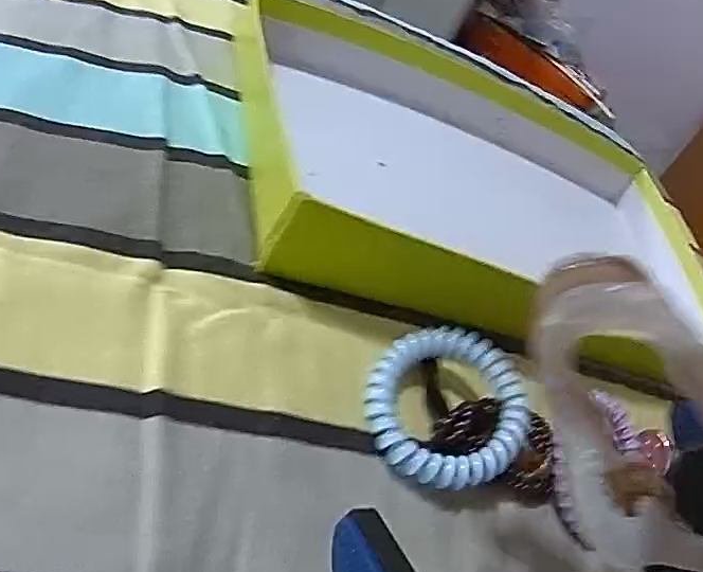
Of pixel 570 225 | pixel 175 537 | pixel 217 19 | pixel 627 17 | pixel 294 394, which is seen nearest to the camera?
pixel 175 537

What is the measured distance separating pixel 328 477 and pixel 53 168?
12.7cm

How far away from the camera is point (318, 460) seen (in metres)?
0.173

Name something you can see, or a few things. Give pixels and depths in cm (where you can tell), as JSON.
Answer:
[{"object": "pale blue spiral hair tie", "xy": [442, 410]}, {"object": "lime-green box", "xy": [378, 246], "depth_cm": 20.1}]

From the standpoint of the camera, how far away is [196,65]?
10.56 inches

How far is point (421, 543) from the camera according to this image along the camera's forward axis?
0.571 feet

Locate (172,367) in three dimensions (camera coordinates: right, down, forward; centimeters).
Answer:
(-4.7, 2.1, 16.6)

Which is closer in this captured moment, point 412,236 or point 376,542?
point 376,542

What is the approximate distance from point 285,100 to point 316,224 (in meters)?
0.110

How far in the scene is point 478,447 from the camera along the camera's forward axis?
0.198 m

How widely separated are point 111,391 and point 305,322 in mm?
68

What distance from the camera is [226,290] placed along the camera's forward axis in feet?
0.632

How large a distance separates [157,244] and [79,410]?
6.3 cm

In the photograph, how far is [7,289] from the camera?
15.5 centimetres

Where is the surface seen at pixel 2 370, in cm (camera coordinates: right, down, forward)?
(-8.4, 2.0, 14.0)

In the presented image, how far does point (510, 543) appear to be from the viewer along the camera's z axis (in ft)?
0.630

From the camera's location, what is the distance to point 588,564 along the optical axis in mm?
206

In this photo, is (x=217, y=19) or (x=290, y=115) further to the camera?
(x=217, y=19)
